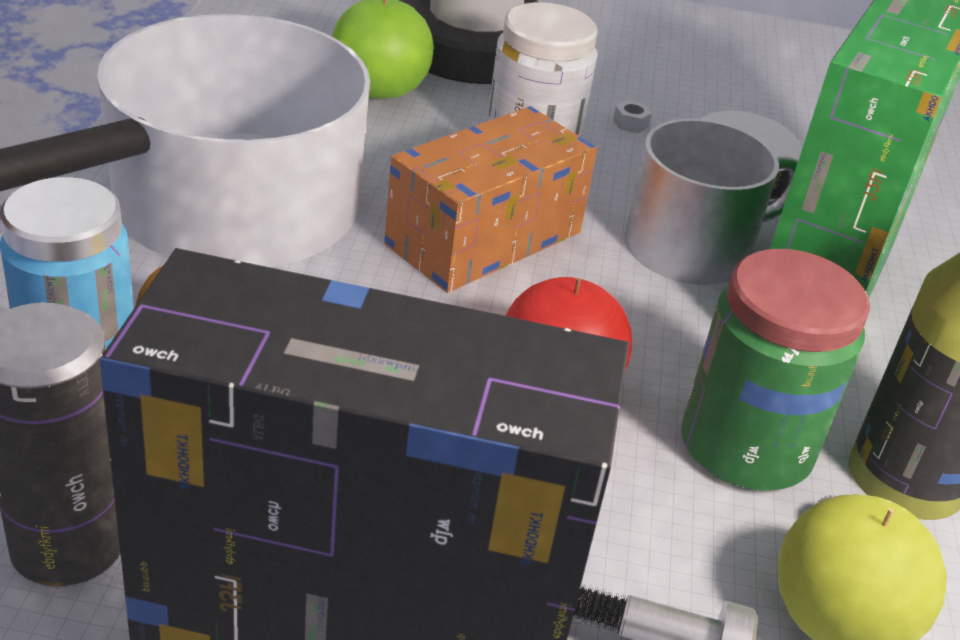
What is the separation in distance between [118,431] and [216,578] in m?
0.07

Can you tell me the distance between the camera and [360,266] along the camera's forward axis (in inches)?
31.24

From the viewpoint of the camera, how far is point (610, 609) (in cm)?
56.8

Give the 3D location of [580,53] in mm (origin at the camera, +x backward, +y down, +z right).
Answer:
(-852, -186, 70)

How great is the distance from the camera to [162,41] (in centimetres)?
82.7

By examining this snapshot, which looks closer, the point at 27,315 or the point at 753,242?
the point at 27,315

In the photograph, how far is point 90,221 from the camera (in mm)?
583

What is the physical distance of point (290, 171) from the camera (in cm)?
74.1

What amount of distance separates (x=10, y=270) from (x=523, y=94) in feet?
1.32

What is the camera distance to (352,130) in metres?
0.77

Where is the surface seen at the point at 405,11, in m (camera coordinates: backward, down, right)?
(-0.932, -0.235, -0.057)

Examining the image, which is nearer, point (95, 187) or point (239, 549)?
point (239, 549)

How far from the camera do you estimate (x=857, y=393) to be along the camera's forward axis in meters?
0.75

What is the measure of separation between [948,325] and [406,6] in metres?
0.51

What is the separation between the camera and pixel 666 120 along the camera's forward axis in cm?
99.4

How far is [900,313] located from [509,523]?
519mm
